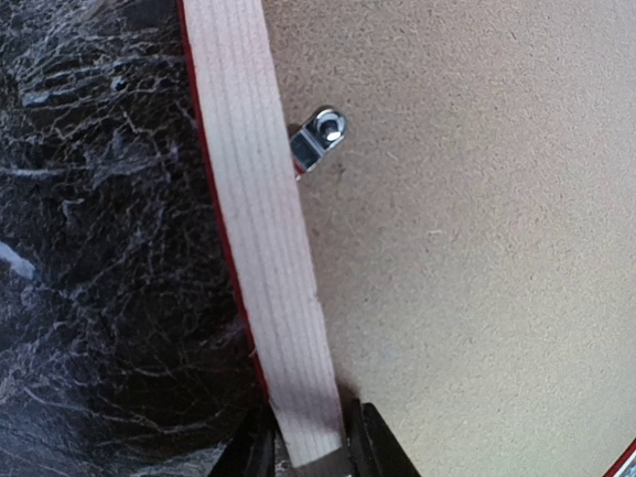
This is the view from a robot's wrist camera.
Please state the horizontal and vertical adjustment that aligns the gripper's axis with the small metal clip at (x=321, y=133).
You'd move 0.2 centimetres right and 7.0 centimetres up.
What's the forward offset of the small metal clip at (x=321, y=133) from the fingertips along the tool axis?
Around 2.7 centimetres forward.
